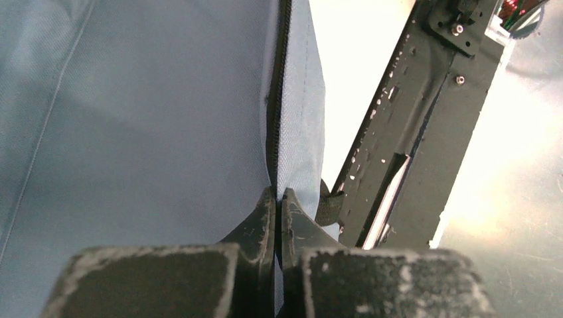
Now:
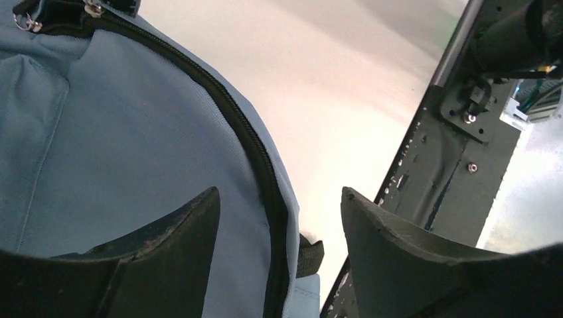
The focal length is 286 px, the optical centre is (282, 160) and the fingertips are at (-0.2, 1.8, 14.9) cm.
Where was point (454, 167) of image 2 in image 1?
[443, 79]
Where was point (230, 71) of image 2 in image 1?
out of view
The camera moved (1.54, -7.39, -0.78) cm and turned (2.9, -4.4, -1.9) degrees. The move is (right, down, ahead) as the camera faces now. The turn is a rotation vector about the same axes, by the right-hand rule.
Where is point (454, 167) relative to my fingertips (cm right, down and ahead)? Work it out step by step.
Match in image 1: (443, 79)
Lens distortion: small
Without the rotation = (443, 79) rotated by (-2.9, 4.4, 1.9) degrees = (473, 97)
Shift in y = 97 − 167 = -70 px
Pixels from centre = 97 − 160 = -63 px
Depth = (focal length × move down − pixels from centre × move ahead) ÷ shift = (286 × (-7.39) − (-63) × (-0.78)) ÷ (-70) = (-2113.54 − 49.14) ÷ (-70) = -2162.68 ÷ (-70) = 30.9 cm
Right of the camera = (x − centre x) × depth ÷ focal length = (454 − 282) × 30.9 ÷ 286 = 18.6 cm
Down from the camera = (y − centre y) × depth ÷ focal length = (167 − 160) × 30.9 ÷ 286 = 0.8 cm
From the fingertips = (right, down, depth) − fingertips = (18.6, 0.8, 30.9) − (-0.2, 1.8, 14.9) = (18.8, -1.0, 16.0) cm
Is that point where the fingertips would close? no
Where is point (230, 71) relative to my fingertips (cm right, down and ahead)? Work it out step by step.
Match in image 1: out of view, so can't triangulate
Depth by eye ≈ 27.9 cm
Right of the camera = (x − centre x) × depth ÷ focal length = (230 − 282) × 27.9 ÷ 286 = -5.1 cm
Down from the camera = (y − centre y) × depth ÷ focal length = (71 − 160) × 27.9 ÷ 286 = -8.7 cm
From the fingertips = (right, down, depth) − fingertips = (-5.1, -8.7, 27.9) − (-0.2, 1.8, 14.9) = (-4.9, -10.5, 13.0) cm
Is that point where the fingertips would close? no
